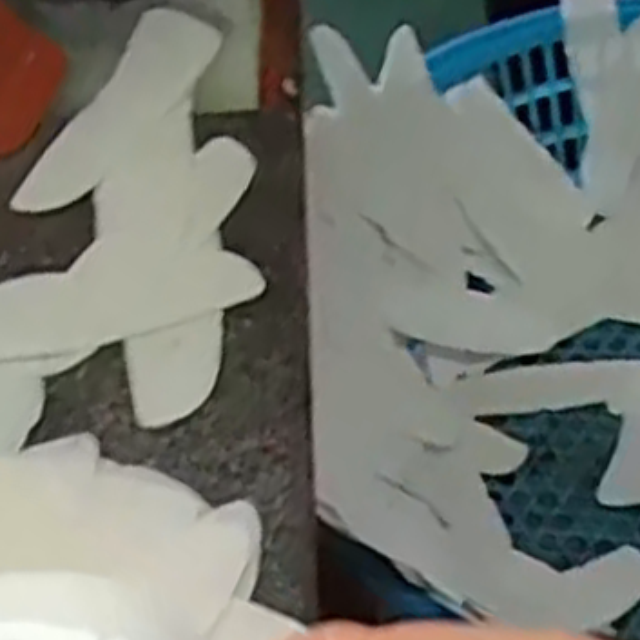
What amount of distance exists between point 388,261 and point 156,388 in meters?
0.360

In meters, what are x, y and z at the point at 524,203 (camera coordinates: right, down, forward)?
(0.137, -0.078, 0.853)

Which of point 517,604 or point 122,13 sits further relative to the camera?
point 517,604

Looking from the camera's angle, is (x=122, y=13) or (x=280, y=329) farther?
(x=122, y=13)

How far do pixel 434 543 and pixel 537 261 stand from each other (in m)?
0.247

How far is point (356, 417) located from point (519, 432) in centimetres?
12.1

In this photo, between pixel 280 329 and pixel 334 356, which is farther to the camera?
pixel 334 356

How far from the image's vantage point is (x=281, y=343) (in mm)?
447

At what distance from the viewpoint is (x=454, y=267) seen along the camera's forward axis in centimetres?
82.1

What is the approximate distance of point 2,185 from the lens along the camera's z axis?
514 mm

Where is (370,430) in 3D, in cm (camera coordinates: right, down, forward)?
(2.8, 6.2, 71.6)

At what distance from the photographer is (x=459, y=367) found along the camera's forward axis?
31.21 inches

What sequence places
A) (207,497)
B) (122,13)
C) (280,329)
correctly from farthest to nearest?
1. (122,13)
2. (280,329)
3. (207,497)

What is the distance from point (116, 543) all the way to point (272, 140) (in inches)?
7.87

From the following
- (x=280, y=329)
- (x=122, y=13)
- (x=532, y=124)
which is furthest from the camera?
(x=532, y=124)

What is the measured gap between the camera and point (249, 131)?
0.522 m

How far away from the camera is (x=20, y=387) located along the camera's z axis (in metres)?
0.437

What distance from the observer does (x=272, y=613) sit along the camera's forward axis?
374mm

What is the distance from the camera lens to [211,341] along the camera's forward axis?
1.469 ft

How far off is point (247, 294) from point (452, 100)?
15.95 inches

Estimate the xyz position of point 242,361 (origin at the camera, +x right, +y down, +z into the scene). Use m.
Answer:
(-0.027, 0.015, 0.443)

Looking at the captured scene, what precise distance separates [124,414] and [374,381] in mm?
332

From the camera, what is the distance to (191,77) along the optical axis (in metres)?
0.559
